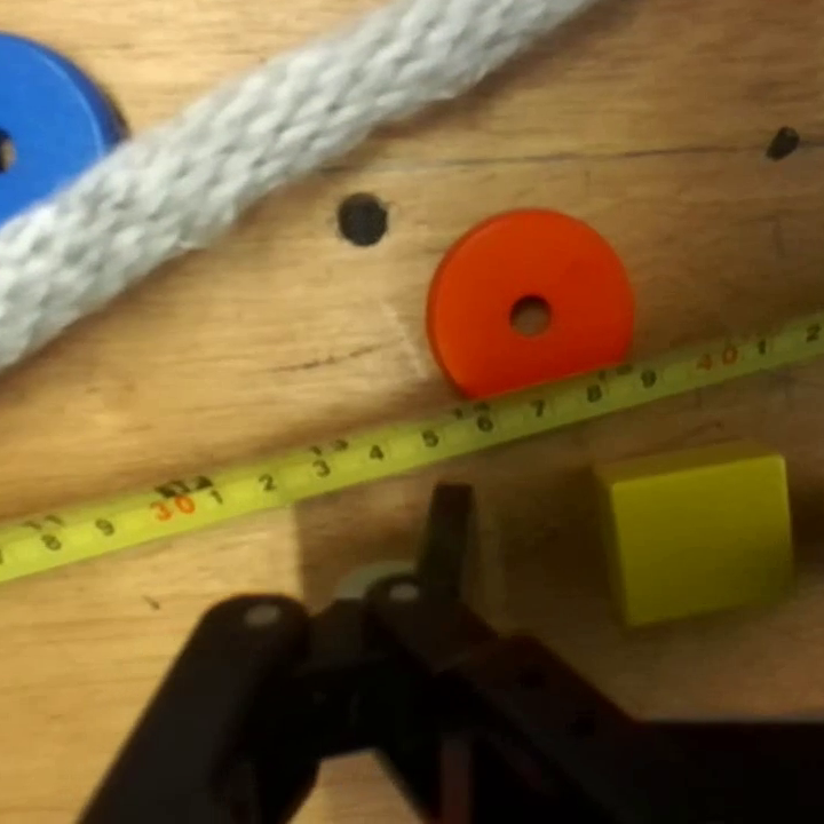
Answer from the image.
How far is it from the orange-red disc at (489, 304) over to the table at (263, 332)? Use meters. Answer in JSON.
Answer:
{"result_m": 0.043}
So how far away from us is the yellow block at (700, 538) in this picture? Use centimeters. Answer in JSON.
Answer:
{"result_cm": 14.8}
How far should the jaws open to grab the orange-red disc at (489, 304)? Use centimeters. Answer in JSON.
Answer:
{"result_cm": 3.6}
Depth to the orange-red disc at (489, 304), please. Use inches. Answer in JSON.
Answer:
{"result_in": 5.7}
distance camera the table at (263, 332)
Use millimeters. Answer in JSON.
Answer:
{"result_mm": 154}
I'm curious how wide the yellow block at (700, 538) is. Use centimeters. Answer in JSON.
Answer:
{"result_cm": 3.3}
